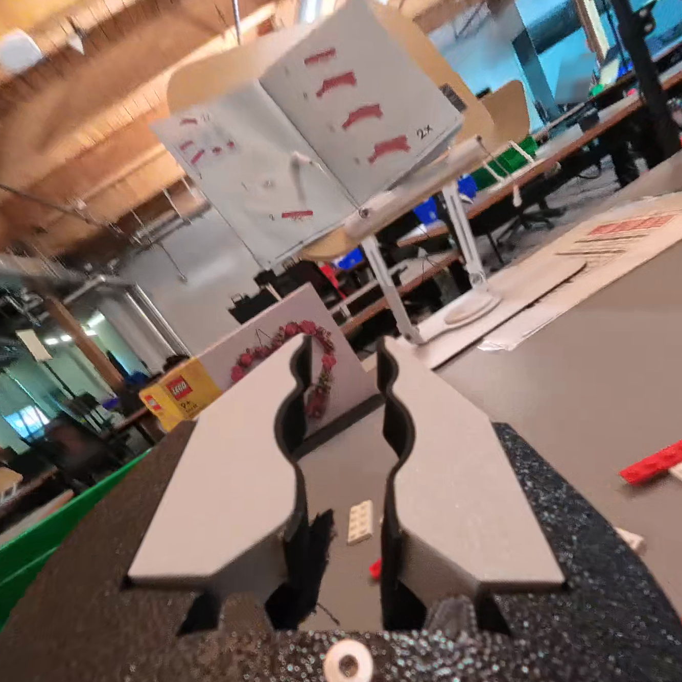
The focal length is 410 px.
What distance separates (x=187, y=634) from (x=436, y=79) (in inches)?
24.14

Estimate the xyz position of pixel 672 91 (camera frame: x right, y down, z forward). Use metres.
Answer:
(1.419, -1.045, 1.865)

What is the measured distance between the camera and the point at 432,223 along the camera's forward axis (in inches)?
86.57

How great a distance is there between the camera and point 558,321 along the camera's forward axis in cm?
36.3

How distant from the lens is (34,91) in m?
3.868

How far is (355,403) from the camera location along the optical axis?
1.485 ft

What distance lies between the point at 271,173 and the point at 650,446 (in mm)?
372

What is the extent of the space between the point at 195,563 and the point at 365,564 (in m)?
0.190

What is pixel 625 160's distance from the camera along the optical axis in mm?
2059

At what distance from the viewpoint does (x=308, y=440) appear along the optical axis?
446mm

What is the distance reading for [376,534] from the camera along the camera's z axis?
0.792ft

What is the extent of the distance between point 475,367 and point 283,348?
0.289 meters

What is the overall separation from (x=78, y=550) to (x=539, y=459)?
0.282 feet

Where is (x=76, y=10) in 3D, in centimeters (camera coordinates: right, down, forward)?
(-171.7, -211.9, 295.0)

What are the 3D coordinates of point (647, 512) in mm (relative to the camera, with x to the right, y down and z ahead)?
(126, 72, 161)

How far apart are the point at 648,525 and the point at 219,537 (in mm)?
174

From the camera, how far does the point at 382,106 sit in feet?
1.405

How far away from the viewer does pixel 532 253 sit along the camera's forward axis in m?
0.601
